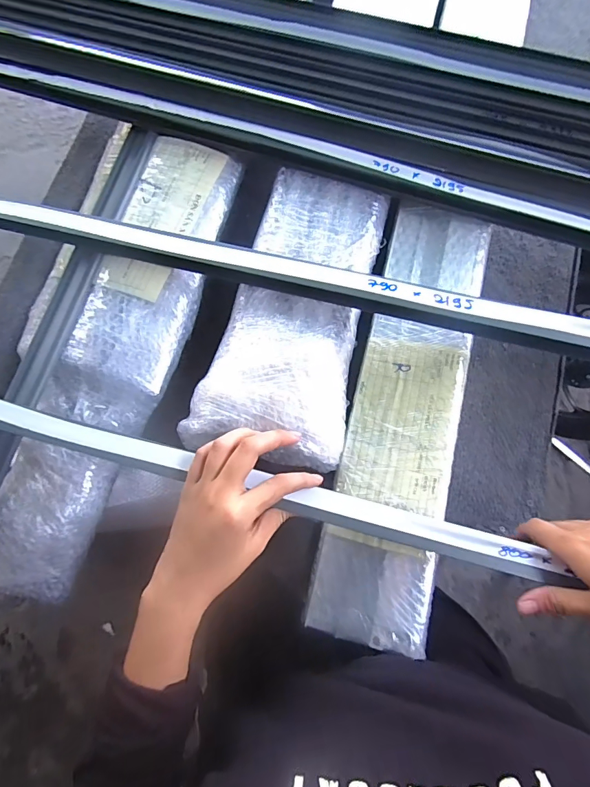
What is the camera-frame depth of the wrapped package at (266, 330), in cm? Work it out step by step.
Opposite edges: (323, 176), (269, 462)
Physical size parallel to the image plane ≈ 28.9 cm
Size in pixels = √((323 − 269)² + (462 − 176)²) = 291 px
Focal length ≈ 410 px
Distance = focal length × physical size / size in pixels = 410 × 28.9 / 291 = 40.7 cm
